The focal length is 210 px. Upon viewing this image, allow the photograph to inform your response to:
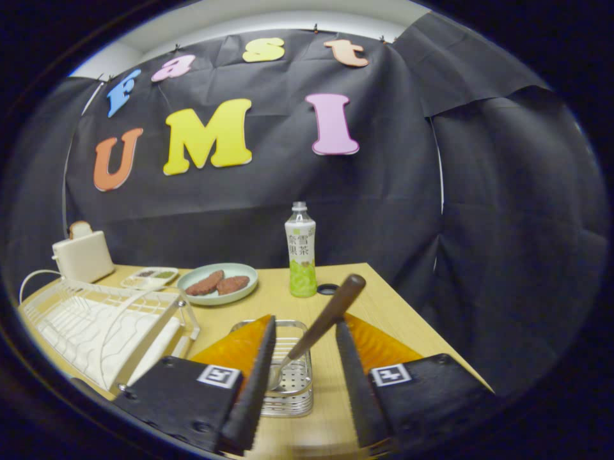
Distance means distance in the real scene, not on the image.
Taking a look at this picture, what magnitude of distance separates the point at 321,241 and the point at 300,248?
310 millimetres

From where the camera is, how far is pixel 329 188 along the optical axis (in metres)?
0.669

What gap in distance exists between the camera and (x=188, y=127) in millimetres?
581

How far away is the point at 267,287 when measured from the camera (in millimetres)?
477

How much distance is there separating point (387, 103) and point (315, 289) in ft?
2.683

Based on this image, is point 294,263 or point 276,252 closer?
point 294,263

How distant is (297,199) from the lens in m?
0.666

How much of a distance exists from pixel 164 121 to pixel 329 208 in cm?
78.1

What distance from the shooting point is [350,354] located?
0.085 m

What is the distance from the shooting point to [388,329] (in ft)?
0.881

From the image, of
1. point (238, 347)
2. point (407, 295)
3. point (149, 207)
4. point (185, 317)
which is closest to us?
point (238, 347)

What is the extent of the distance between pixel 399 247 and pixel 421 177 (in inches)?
12.52

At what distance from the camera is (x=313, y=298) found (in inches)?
16.00

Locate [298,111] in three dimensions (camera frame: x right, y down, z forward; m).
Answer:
(-0.031, -0.487, 0.620)

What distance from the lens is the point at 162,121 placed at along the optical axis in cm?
55.0

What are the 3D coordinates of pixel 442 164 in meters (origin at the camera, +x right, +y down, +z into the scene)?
(0.527, -0.297, 0.633)

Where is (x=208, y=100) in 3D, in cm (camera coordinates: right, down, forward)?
(-37.8, -57.9, 56.9)

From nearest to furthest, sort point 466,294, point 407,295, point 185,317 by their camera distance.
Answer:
1. point 185,317
2. point 466,294
3. point 407,295

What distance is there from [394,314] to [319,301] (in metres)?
0.153

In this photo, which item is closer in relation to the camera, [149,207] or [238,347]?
[238,347]

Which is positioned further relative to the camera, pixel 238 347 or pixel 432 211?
pixel 432 211

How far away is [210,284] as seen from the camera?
1.442 feet

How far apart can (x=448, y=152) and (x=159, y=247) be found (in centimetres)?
117.0
